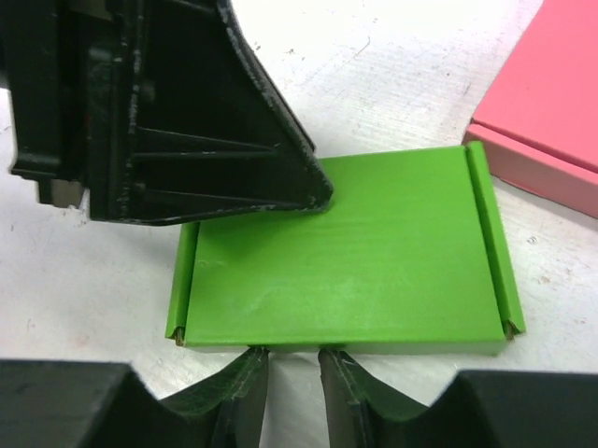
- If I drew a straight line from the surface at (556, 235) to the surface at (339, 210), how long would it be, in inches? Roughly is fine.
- Roughly 4 inches
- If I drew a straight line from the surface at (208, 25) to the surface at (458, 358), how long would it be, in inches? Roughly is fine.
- Roughly 6 inches
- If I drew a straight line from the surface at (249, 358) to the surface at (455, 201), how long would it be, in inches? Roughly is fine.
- Roughly 4 inches
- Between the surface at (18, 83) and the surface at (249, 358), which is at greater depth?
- The surface at (249, 358)
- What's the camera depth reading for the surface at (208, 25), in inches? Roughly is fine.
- Roughly 4 inches
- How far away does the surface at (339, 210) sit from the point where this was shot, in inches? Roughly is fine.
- Roughly 6 inches
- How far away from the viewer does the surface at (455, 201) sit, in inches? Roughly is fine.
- Roughly 6 inches
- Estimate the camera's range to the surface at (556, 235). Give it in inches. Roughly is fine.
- Roughly 6 inches
